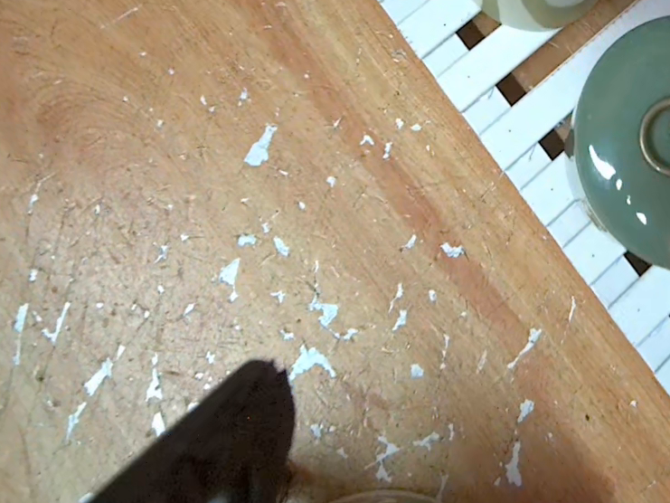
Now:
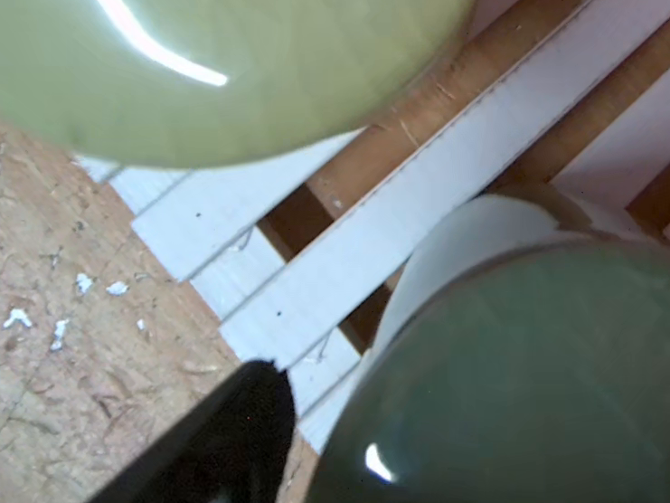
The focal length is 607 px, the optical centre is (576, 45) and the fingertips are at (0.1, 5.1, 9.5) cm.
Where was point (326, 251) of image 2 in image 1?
[532, 99]
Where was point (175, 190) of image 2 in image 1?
[456, 63]
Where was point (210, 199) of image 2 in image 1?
[473, 69]
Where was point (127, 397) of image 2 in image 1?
[421, 187]
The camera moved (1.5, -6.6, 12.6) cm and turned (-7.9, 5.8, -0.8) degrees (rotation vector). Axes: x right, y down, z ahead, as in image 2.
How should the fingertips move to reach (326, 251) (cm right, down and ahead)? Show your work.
Match in image 1: (532, 99)
Lens distortion: small
With the camera's turn undone = (532, 99) rotated by (7.9, -5.8, 0.8) degrees = (469, 14)
Disparity in y = 14 - 251 = -237 px
Pixels from centre = 14 - 45 = -31 px
Depth = (focal length * move down - pixels from centre * move ahead) / disparity = (607 * (-6.6) - (-31) * 12.6) / (-237) = (-4006.2 - (-390.6)) / (-237) = -3615.6 / (-237) = 15.3 cm
Right of the camera ~ -6.3 cm
Down from the camera ~ 4.8 cm
From the fingertips = (right, down, depth) - fingertips = (-6.3, 4.8, 15.3) - (0.1, 5.1, 9.5) = (-6.4, -0.3, 5.8) cm
Between the fingers? no
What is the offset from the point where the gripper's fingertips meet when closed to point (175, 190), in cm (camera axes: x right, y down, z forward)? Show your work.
Match in image 1: (456, 63)
Lens distortion: small
With the camera's turn undone = (456, 63) rotated by (7.9, -5.8, 0.8) degrees = (390, -24)
Disparity in x = 390 - 175 = 215 px
Pixels from centre = 390 - 576 = -186 px
Depth = (focal length * move right - pixels from centre * move ahead) / disparity = (607 * 1.5 - (-186) * 12.6) / 215 = (910.5 - (-2343.6)) / 215 = 3254.1 / 215 = 15.1 cm
Right of the camera ~ -10.0 cm
Down from the camera ~ 3.4 cm
From the fingertips = (right, down, depth) - fingertips = (-10.0, 3.4, 15.1) - (0.1, 5.1, 9.5) = (-10.1, -1.7, 5.6) cm
Between the fingers? no
